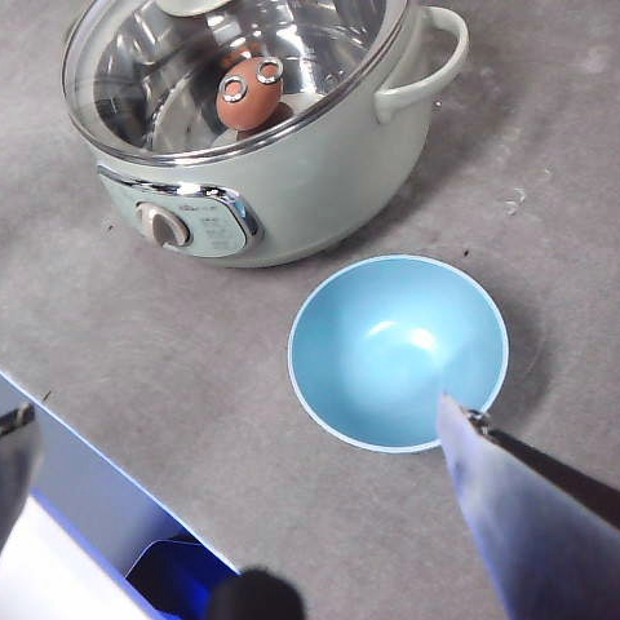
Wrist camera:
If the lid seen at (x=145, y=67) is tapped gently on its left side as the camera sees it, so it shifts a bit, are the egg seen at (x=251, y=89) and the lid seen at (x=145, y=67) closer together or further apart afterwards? Closer together.
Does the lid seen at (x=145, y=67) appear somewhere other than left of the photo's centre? No.
